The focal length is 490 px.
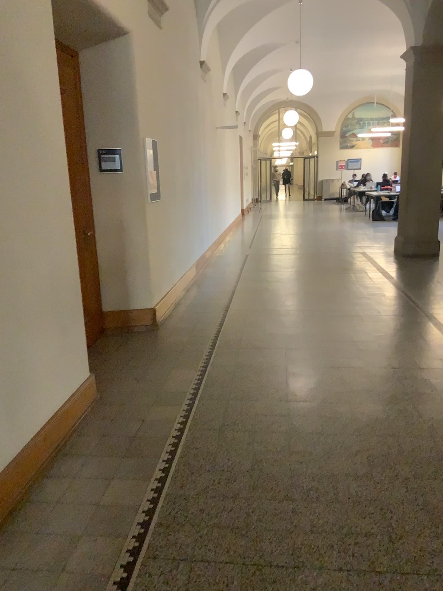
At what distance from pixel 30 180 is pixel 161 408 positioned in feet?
5.30

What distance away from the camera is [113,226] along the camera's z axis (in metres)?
4.62

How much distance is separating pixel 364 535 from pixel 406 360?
6.73 ft

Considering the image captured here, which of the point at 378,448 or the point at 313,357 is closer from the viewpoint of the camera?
the point at 378,448

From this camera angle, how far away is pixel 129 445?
9.04 feet

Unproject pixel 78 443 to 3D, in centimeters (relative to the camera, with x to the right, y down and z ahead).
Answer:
(-81, 88, 279)

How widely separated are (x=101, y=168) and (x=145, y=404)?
2.31 meters

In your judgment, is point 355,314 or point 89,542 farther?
point 355,314

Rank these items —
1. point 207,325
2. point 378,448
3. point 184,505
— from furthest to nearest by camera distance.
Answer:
point 207,325
point 378,448
point 184,505

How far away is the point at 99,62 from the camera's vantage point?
427 centimetres

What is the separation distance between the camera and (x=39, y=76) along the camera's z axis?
8.40 ft

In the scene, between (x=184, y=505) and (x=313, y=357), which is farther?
(x=313, y=357)

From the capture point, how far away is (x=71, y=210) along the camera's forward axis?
14.2 feet

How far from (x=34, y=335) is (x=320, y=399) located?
1.85 metres

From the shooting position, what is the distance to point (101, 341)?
176 inches

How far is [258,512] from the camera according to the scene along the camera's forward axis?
7.18 feet

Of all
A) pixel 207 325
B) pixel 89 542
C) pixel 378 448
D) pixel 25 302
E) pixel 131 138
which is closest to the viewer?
pixel 89 542

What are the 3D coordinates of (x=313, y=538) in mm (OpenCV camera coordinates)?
(387, 1031, 2035)

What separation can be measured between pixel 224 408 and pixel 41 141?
75.3 inches

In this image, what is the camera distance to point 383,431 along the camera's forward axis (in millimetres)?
2824

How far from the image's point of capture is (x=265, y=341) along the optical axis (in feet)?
14.3

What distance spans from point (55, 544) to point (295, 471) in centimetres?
116

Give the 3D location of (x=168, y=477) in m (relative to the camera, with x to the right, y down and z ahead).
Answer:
(-0.26, 0.94, 2.45)
